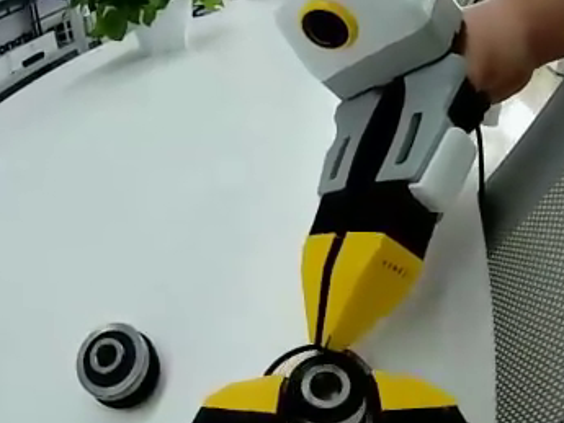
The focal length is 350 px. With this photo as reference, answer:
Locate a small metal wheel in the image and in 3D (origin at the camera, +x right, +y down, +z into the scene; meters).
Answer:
(326,400), at (0.014, 0.073, 0.118)

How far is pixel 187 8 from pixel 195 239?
69.4 cm

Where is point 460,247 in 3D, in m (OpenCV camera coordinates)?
(0.110, 0.023, 0.194)

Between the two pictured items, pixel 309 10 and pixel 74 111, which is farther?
pixel 74 111

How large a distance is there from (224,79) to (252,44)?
0.220 metres

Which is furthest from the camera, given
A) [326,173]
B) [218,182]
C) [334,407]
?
[218,182]

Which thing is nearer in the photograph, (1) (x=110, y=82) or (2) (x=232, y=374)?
(2) (x=232, y=374)

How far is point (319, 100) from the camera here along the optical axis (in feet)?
1.246

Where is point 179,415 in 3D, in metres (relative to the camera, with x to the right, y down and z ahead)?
(-0.051, 0.092, 0.135)

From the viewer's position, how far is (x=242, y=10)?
1.191 metres

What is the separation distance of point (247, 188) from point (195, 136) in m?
0.118

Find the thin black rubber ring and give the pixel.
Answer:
(291, 355)

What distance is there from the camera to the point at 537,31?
149mm

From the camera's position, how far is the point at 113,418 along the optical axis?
13.3cm

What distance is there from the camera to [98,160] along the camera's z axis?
33.2cm

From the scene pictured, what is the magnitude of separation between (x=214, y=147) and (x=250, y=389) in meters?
0.253

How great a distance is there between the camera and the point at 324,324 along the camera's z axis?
0.130m

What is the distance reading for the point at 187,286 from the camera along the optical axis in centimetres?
19.4

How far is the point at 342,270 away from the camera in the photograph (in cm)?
12.6
